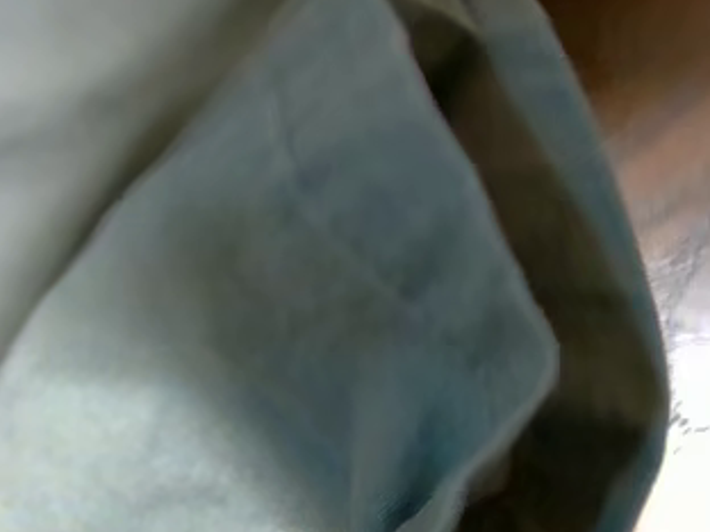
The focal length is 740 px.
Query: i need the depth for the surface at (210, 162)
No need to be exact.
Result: 17 centimetres
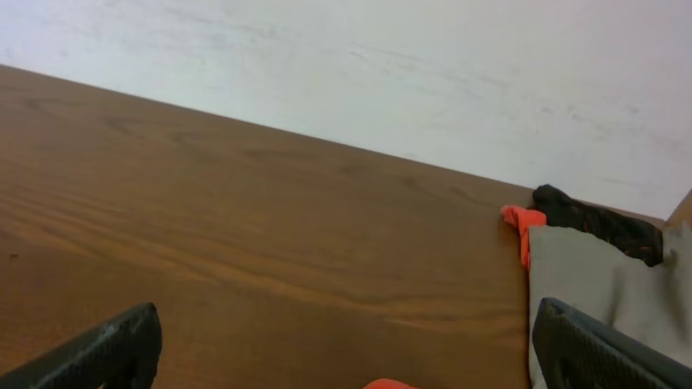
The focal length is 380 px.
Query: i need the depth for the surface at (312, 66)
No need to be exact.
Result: 56 centimetres
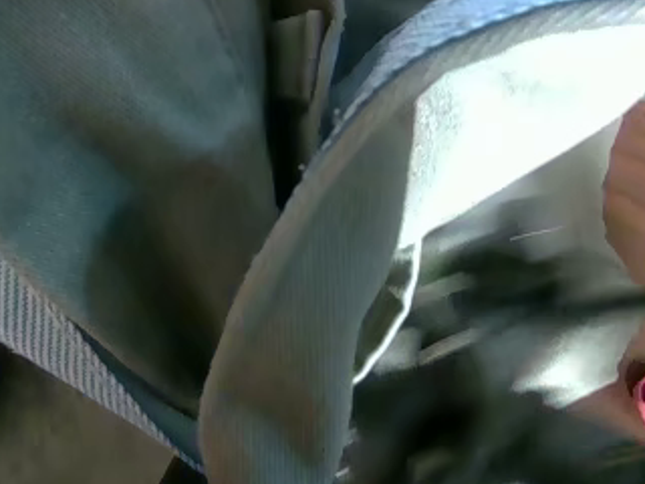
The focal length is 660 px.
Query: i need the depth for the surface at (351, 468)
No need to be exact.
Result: 22 centimetres
